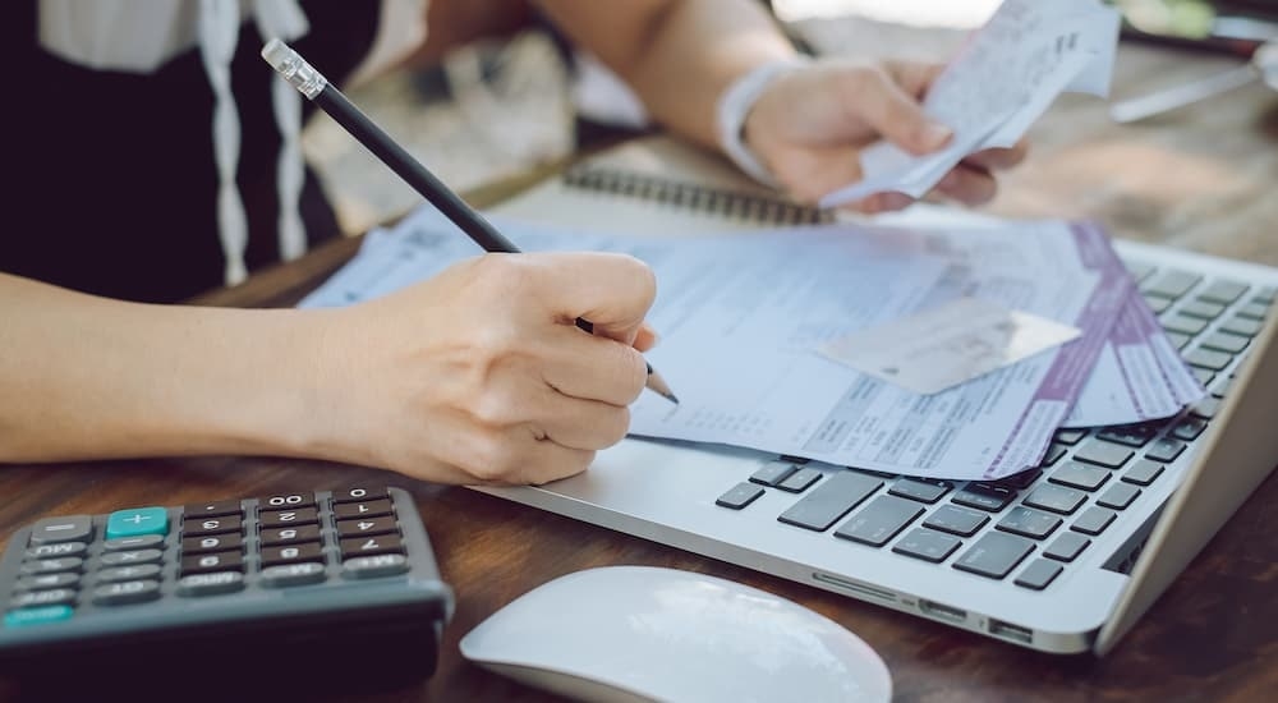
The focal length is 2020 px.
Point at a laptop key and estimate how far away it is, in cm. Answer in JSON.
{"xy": [831, 500], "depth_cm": 58.2}
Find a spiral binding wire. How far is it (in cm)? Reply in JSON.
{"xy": [694, 197], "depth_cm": 82.8}
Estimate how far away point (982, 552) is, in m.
0.554
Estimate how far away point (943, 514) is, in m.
0.573
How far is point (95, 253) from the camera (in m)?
0.829
